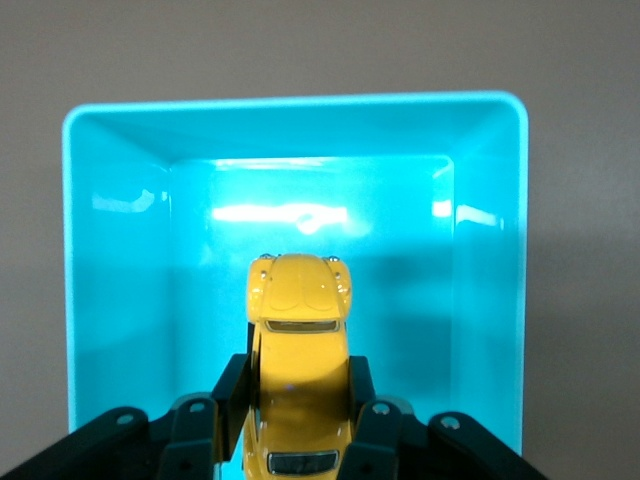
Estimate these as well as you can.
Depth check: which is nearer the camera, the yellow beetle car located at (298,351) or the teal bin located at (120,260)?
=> yellow beetle car
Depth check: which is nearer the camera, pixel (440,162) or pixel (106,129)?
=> pixel (106,129)
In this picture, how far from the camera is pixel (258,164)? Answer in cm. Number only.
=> 30.1
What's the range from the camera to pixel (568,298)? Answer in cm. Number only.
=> 28.3
